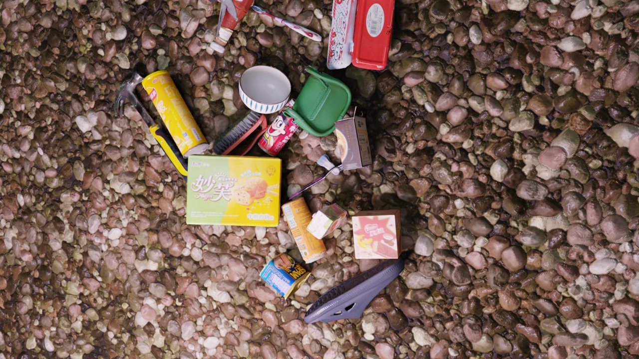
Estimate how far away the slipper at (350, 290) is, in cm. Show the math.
Edges: (304, 320), (404, 267)
True span across the view ~ 25.0 cm
Span in pixels = sqrt((404 - 304)**2 + (320 - 267)**2) = 113 px
Focal length ~ 460 px
Distance from the camera = focal length * true span / span in pixels = 460 * 25.0 / 113 = 101.8 cm
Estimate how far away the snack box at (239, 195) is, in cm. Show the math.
Edges: (186, 189), (280, 189)
True span across the view ~ 21.5 cm
Span in pixels = 280 - 186 = 94 px
Distance from the camera = focal length * true span / span in pixels = 460 * 21.5 / 94 = 105.2 cm
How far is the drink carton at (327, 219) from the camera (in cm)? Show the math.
Edges: (309, 232), (343, 209)
True span across the view ~ 9.1 cm
Span in pixels = sqrt((343 - 309)**2 + (232 - 209)**2) = 41 px
Distance from the camera = focal length * true span / span in pixels = 460 * 9.1 / 41 = 102.1 cm
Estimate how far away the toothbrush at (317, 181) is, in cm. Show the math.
Edges: (287, 199), (342, 166)
True span across the view ~ 14.6 cm
Span in pixels = sqrt((342 - 287)**2 + (199 - 166)**2) = 64 px
Distance from the camera = focal length * true span / span in pixels = 460 * 14.6 / 64 = 104.9 cm
